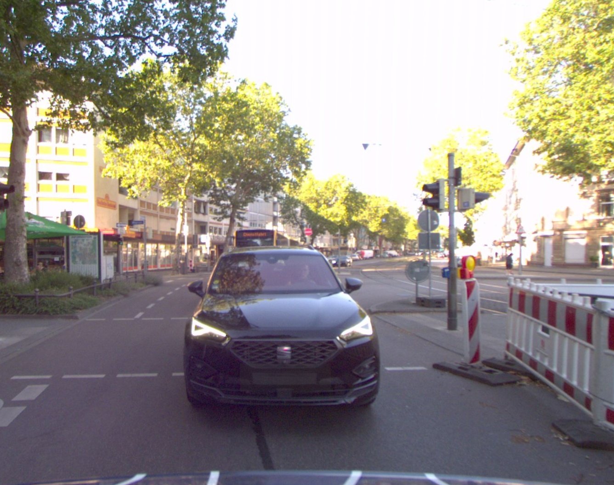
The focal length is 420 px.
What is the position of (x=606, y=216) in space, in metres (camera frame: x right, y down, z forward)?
(26.51, -2.21, 46.12)

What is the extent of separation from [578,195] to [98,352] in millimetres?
50095

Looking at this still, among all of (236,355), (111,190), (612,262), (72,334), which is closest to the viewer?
(236,355)

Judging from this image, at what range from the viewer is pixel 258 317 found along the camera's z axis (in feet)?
13.5

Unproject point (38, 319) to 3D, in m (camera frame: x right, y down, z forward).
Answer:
(-6.56, 1.87, 9.00)

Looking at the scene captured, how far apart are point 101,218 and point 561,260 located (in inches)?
1739

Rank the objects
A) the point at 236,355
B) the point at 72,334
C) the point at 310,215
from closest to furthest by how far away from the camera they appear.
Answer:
the point at 236,355
the point at 72,334
the point at 310,215

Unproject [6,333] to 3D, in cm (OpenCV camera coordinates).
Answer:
(-651, 195, 781)

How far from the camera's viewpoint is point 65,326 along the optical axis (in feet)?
28.5

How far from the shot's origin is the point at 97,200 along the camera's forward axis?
3007 centimetres

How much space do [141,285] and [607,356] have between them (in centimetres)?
1685

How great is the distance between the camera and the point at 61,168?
28407 mm

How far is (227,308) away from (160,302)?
9.81 meters

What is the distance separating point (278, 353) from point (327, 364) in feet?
1.30

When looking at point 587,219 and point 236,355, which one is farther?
point 587,219

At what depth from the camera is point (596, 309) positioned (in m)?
6.14

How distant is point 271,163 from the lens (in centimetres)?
3943

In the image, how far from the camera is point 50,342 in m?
7.26

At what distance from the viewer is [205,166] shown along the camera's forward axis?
32.0m

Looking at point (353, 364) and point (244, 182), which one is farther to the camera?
point (244, 182)

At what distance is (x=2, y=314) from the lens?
348 inches

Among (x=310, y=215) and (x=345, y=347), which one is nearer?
(x=345, y=347)

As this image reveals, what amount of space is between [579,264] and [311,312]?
1946 inches
